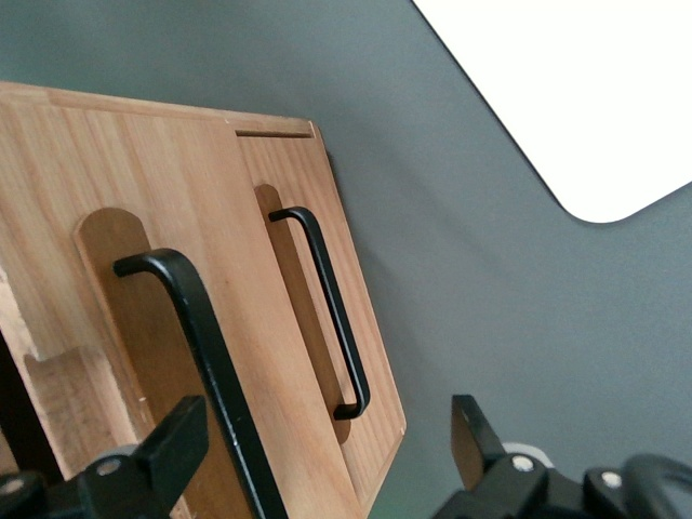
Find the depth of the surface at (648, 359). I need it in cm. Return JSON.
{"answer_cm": 35.3}
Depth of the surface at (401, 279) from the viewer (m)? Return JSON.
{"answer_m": 0.423}
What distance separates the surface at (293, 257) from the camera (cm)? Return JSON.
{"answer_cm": 31.9}
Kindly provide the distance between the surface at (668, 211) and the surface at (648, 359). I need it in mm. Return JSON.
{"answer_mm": 127}
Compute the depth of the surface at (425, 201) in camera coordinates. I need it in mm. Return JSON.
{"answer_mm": 394}
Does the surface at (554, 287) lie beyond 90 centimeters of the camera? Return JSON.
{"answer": false}
